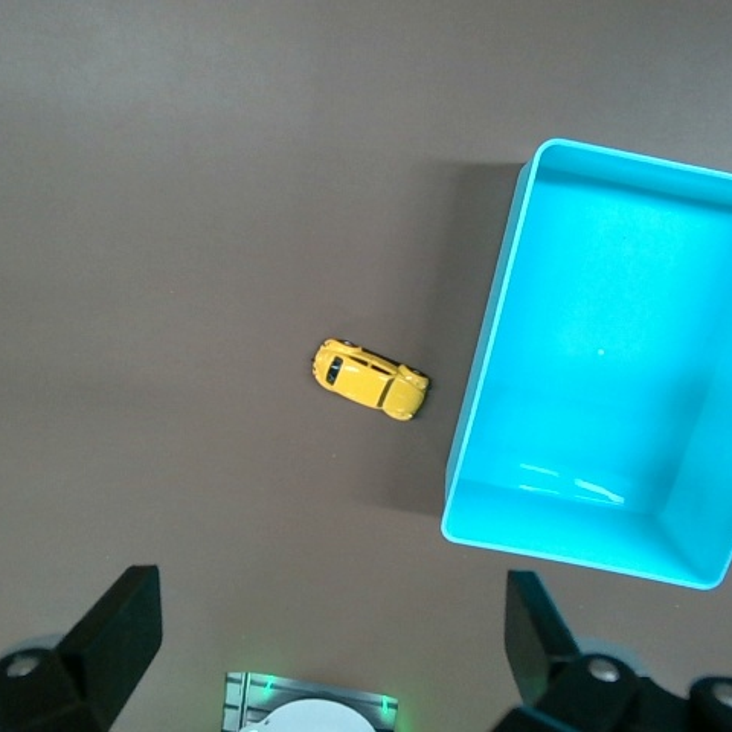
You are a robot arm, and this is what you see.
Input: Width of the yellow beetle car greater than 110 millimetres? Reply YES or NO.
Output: NO.
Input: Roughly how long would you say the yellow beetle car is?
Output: About 103 millimetres.
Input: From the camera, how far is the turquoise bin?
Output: About 518 millimetres.
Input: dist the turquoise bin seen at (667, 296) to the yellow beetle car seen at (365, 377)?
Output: About 276 millimetres.
